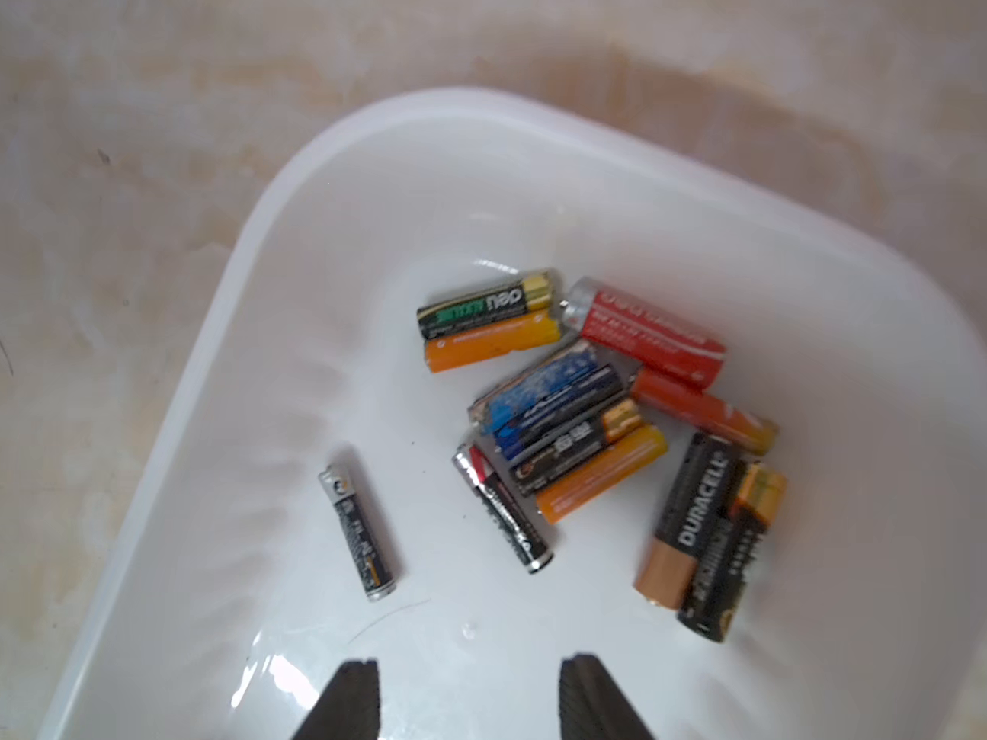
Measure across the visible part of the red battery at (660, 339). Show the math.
True size ≈ 5.0 cm
Opposite edges: (566, 298), (721, 367)
Size in pixels = √((721 − 566)² + (367 − 298)²) = 170 px
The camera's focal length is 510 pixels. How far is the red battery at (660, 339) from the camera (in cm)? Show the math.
Depth = focal length × true size / size in pixels = 510 × 5.0 / 170 = 15.0 cm
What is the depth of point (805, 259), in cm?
10.8
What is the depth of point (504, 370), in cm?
17.2
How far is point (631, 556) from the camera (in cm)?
16.5
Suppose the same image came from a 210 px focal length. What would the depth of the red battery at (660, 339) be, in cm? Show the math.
Depth = focal length × true size / size in pixels = 210 × 5.0 / 170 = 6.2 cm
